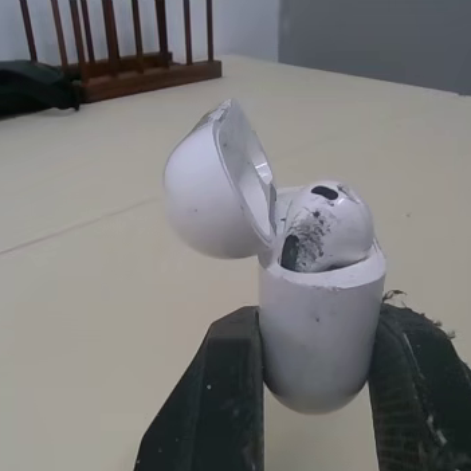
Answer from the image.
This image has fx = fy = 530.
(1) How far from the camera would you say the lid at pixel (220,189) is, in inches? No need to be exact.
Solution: 3in.
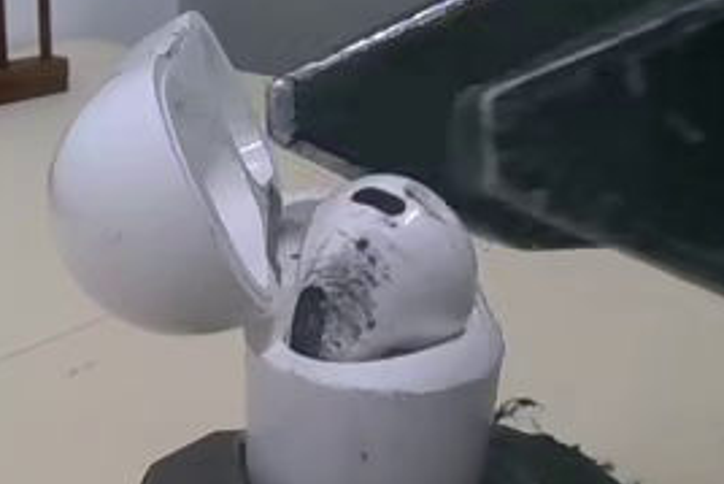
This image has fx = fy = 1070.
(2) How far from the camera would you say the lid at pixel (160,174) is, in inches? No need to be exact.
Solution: 3in.
